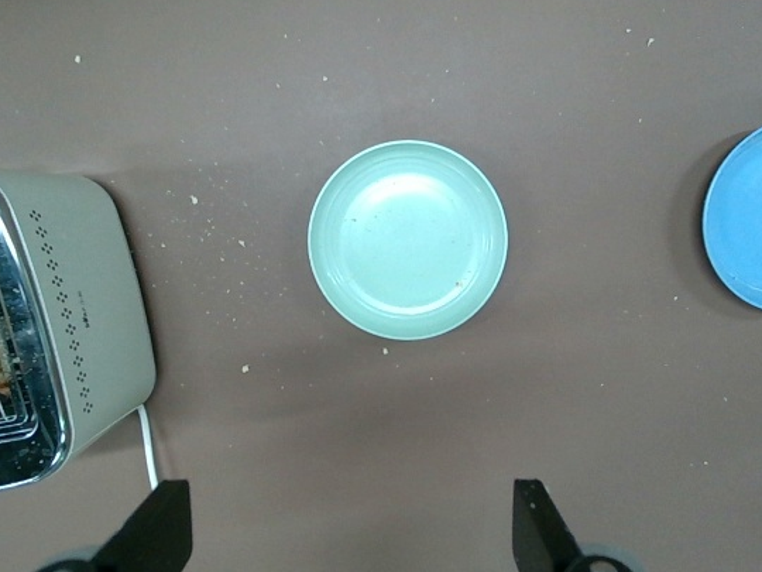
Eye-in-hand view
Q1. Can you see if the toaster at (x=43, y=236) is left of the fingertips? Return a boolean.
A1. true

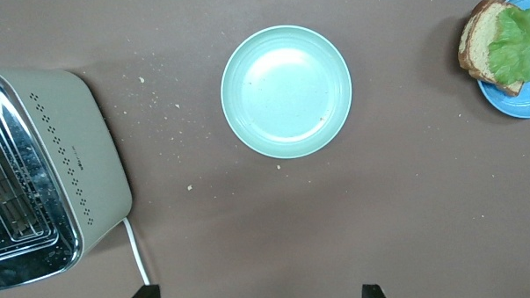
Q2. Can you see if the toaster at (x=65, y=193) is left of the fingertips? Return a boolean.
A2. true

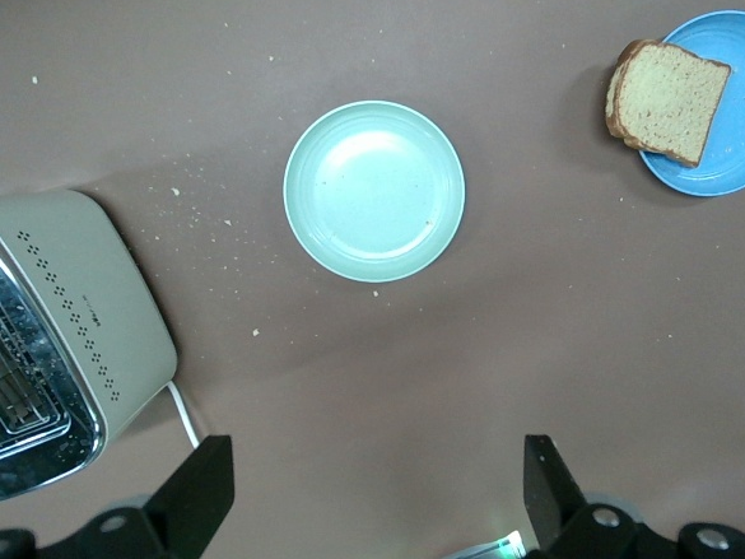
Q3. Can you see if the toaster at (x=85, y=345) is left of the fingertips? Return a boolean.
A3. true

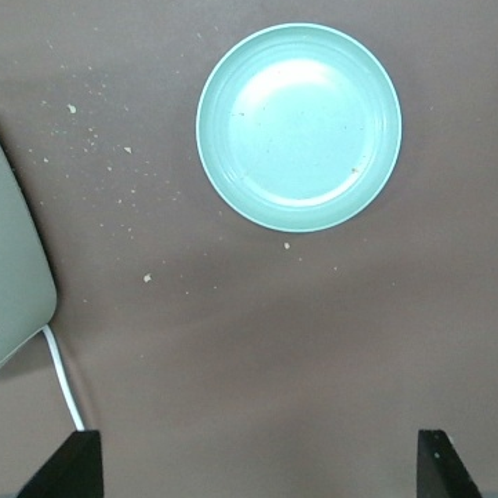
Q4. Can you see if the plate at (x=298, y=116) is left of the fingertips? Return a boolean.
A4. false

